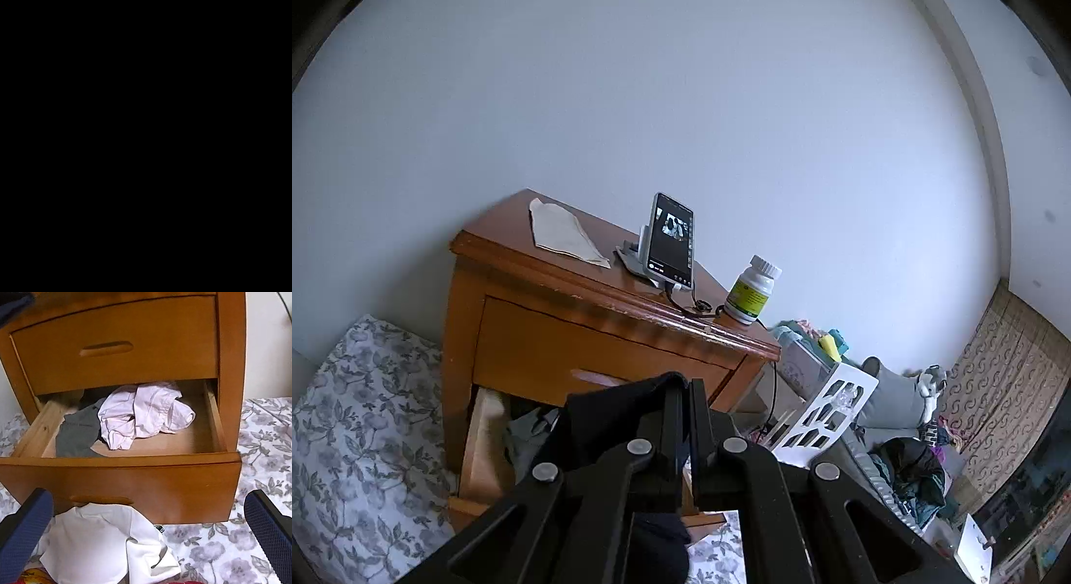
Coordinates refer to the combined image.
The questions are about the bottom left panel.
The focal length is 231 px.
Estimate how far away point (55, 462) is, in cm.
28.7
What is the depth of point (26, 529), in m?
0.083
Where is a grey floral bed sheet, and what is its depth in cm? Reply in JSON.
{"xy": [274, 476], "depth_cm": 50.7}
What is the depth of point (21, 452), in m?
0.384
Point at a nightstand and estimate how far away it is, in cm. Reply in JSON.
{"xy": [128, 345], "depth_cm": 38.0}
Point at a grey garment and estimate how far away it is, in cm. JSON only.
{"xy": [79, 435], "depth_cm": 42.7}
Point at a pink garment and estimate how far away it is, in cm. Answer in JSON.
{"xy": [143, 413], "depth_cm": 43.8}
